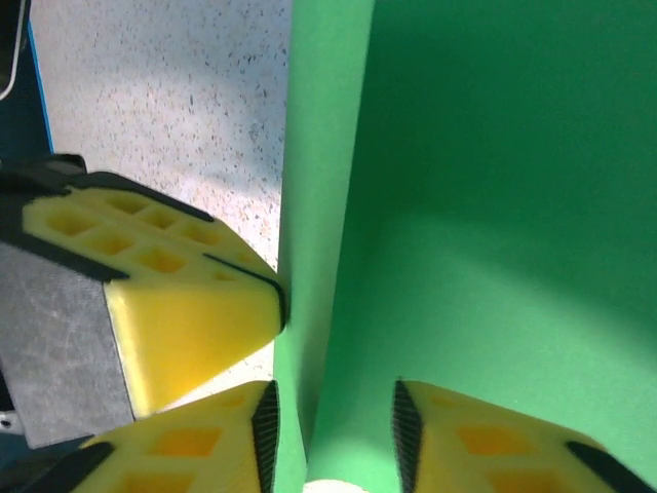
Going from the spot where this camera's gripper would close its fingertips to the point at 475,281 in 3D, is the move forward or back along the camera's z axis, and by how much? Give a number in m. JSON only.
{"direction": "forward", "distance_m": 0.029}

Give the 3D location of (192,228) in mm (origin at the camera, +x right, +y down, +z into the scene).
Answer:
(-39, -6, 115)

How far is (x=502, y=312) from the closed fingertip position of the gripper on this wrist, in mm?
58

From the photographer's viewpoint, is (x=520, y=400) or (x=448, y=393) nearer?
(x=448, y=393)

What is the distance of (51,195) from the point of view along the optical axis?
0.10 metres

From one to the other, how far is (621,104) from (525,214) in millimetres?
32

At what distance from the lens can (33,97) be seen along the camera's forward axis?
548mm

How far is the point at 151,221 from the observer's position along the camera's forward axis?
112mm

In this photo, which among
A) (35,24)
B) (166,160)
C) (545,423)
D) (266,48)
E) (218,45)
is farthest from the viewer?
(35,24)

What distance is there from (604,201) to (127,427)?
0.11 metres

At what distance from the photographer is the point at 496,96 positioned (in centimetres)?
10.6

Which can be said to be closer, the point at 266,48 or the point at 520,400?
the point at 520,400

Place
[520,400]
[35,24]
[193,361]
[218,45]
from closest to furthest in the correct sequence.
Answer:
[193,361] → [520,400] → [218,45] → [35,24]

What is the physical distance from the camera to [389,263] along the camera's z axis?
5.59 inches

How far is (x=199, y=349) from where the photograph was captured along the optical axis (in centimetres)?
9.2

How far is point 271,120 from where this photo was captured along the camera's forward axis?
7.11 inches

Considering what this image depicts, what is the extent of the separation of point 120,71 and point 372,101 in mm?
252

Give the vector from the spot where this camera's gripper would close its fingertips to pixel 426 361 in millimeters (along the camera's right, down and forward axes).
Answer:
(33, 4, 48)

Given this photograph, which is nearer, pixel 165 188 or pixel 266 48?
pixel 266 48

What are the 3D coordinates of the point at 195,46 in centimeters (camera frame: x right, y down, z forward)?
(-7.2, -11.0, 21.4)

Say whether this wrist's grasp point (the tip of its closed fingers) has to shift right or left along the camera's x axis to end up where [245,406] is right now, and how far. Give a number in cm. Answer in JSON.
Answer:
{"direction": "left", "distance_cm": 1.7}

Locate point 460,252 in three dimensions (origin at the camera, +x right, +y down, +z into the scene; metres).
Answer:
(0.040, 0.000, 0.123)

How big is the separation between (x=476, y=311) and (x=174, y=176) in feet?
0.71

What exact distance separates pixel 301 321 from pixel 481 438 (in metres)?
0.05

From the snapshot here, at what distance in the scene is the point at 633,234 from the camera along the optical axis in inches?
3.63

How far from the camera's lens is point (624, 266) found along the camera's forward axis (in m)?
0.10
